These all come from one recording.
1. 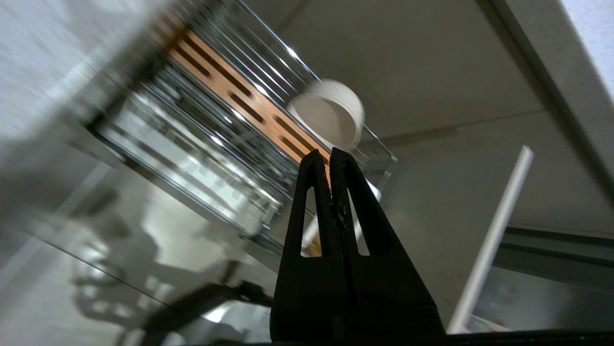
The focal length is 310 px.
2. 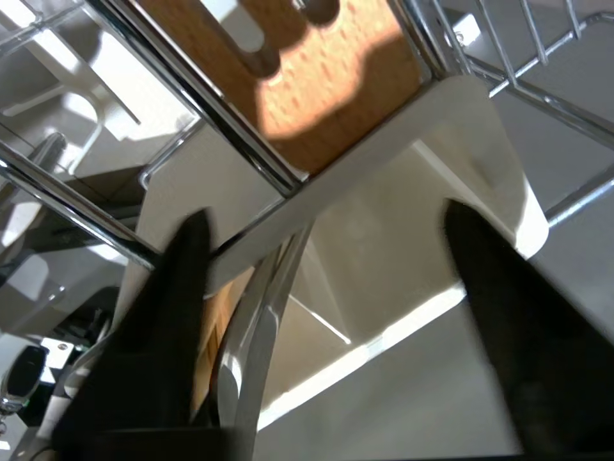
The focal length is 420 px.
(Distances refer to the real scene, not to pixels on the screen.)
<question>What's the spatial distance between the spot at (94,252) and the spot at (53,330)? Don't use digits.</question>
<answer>Nineteen centimetres</answer>
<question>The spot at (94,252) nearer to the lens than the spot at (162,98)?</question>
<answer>Yes</answer>
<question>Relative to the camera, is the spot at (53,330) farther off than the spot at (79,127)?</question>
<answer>No</answer>
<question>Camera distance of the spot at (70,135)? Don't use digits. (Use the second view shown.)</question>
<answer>Seventy-seven centimetres</answer>
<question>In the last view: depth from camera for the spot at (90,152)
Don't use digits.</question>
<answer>Seventy-seven centimetres</answer>
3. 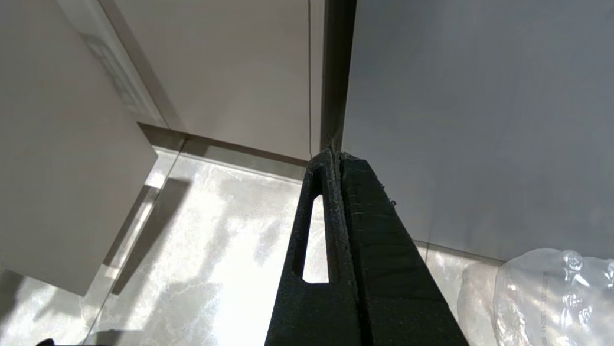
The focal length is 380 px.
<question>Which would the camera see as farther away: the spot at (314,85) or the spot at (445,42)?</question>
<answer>The spot at (314,85)</answer>
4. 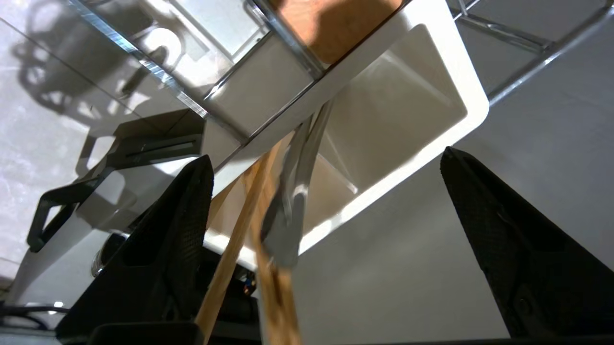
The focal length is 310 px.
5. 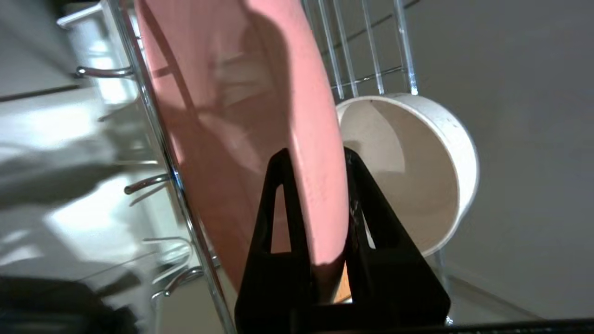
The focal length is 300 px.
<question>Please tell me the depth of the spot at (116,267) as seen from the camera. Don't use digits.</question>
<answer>Sixty-six centimetres</answer>
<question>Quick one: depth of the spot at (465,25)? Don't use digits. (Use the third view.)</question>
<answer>Thirty centimetres</answer>
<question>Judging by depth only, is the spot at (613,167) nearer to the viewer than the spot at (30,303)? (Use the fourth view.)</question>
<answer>Yes</answer>
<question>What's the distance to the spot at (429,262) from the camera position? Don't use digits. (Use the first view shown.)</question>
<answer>Thirty-five centimetres</answer>
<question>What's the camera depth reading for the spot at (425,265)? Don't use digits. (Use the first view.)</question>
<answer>Thirty-five centimetres</answer>
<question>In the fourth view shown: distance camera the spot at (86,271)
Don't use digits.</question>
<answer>Sixty-five centimetres</answer>
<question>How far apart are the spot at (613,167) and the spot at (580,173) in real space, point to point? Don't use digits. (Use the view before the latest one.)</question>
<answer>Four centimetres</answer>
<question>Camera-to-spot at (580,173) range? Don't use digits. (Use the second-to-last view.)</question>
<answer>Forty-seven centimetres</answer>
